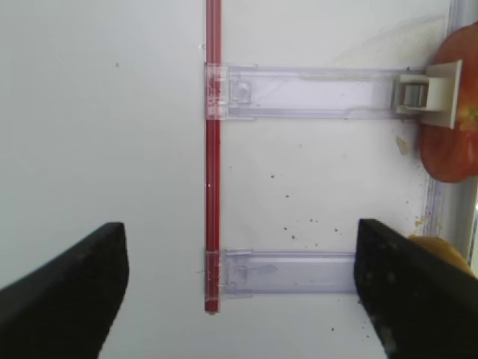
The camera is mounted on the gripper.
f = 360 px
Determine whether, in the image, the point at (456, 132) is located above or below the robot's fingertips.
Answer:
above
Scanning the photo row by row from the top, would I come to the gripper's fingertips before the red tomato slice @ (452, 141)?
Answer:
no
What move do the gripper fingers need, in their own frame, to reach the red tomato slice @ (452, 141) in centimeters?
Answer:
right: 12.7, then up: 0.1, then forward: 10.6
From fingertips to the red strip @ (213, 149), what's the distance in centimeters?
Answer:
15.1
